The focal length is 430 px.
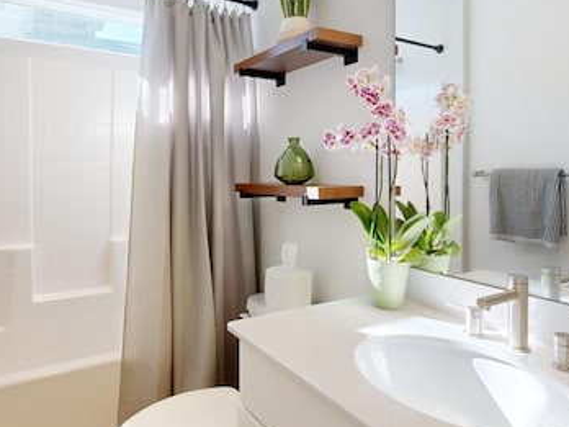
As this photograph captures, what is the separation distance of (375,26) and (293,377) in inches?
41.6

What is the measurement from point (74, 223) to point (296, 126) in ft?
4.58

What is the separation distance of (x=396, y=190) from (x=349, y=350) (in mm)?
523

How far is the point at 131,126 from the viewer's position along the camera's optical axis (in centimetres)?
242

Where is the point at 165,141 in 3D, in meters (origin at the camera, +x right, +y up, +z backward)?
(-0.50, 0.31, -1.76)

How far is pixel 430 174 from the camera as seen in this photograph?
1.20 m

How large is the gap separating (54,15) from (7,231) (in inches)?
46.3

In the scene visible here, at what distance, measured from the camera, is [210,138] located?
6.11 feet

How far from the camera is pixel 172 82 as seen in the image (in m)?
1.76

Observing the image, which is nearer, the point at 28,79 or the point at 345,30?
the point at 345,30

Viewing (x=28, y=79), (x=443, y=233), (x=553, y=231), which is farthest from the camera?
(x=28, y=79)

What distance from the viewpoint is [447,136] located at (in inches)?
44.9

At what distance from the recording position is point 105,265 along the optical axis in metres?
2.44

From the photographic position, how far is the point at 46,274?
230cm

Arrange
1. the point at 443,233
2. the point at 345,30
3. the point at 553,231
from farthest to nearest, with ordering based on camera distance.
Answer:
the point at 345,30, the point at 443,233, the point at 553,231

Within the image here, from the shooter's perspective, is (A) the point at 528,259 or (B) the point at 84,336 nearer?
(A) the point at 528,259

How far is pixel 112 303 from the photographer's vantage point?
2.43 meters

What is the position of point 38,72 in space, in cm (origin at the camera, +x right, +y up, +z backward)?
(-128, 74, -216)

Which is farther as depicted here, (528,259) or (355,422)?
(528,259)

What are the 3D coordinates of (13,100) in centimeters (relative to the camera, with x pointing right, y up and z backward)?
(-138, 58, -212)

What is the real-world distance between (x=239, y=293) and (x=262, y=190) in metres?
0.56

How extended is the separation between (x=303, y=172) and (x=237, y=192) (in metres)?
0.40

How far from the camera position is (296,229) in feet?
5.77
